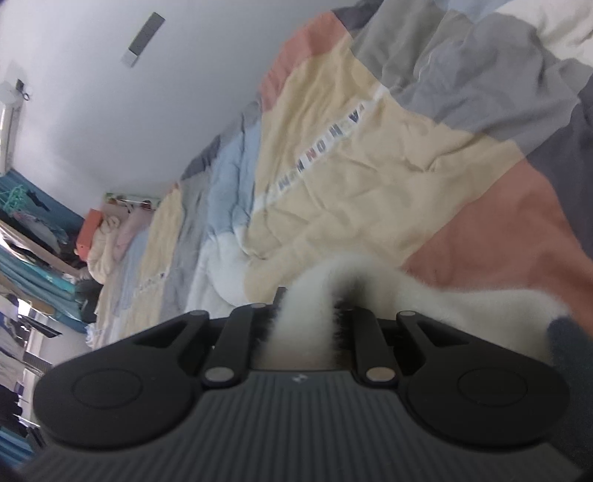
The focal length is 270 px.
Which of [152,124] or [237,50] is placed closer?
[237,50]

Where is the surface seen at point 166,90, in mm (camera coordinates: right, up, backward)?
(-782, 811, -1339)

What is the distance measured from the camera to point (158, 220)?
0.682 m

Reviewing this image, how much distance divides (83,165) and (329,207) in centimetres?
217.4

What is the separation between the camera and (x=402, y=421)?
0.041m

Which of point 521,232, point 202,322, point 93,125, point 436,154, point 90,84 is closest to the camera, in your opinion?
point 202,322

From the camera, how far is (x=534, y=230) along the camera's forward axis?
102 mm

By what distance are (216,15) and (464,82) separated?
1.451 metres

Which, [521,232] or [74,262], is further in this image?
[74,262]

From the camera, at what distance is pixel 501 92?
140 millimetres

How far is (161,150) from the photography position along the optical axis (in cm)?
163.6

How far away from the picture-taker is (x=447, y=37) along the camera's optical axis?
0.210m

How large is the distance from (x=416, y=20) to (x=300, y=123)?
8.73 inches

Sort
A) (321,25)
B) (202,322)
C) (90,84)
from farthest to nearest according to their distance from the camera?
1. (90,84)
2. (321,25)
3. (202,322)

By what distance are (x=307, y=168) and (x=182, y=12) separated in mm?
1426

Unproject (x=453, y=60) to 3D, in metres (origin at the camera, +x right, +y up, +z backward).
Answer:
(0.131, 0.143, -0.174)

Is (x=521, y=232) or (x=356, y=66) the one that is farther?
(x=356, y=66)

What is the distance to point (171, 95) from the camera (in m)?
1.367

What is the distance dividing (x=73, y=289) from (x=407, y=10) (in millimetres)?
2183

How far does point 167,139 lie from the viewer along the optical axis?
157.7 cm

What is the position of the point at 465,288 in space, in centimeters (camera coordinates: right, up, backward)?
(8.3, -3.0, -11.8)

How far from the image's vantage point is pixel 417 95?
7.89 inches

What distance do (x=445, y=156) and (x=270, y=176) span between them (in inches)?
9.60
